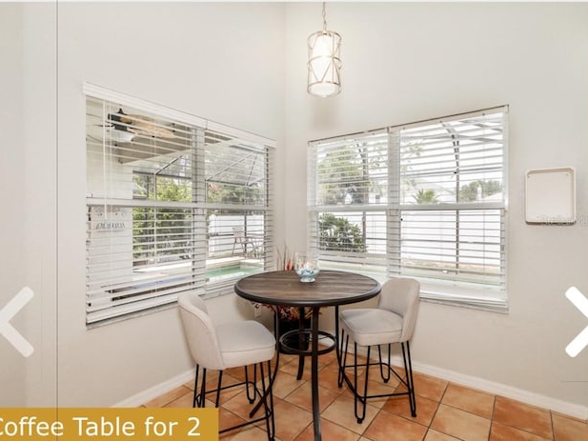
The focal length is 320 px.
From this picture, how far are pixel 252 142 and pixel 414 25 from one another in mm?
1672

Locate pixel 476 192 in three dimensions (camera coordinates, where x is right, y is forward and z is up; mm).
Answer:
(1362, 2397, 207)

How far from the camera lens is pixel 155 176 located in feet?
7.32

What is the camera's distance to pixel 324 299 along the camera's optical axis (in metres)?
1.73

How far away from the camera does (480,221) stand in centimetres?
238

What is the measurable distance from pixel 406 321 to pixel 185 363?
1.64 metres

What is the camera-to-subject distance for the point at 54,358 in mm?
1051

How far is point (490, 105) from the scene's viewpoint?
7.61ft

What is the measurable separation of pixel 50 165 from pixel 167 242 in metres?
0.86

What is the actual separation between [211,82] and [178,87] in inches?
13.3

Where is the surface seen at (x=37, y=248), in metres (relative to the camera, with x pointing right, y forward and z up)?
(-1.25, 1.55, -0.13)

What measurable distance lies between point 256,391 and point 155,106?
6.64ft

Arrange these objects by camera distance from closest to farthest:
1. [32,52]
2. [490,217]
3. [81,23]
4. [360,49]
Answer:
[32,52], [81,23], [490,217], [360,49]

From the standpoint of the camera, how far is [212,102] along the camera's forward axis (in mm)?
2587

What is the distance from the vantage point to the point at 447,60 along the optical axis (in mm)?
2497

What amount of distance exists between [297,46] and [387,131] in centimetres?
140

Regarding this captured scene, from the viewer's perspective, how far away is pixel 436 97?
2.55 metres

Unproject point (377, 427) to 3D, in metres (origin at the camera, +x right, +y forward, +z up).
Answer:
(0.51, 1.93, -1.25)

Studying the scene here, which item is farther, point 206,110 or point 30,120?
point 206,110

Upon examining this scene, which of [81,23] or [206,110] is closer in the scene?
[81,23]

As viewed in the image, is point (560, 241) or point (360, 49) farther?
point (360, 49)

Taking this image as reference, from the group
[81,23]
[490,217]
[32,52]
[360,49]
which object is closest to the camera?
[32,52]

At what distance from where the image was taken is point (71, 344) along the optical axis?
5.81 ft
